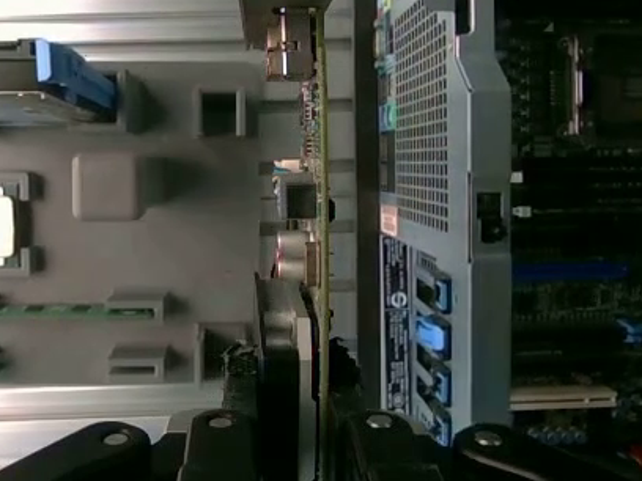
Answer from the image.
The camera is 39.8 centimetres above the table.
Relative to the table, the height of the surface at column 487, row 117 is 15.7 centimetres.
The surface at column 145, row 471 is 30.2 centimetres above the table.
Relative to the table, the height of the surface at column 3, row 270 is 1.7 centimetres.
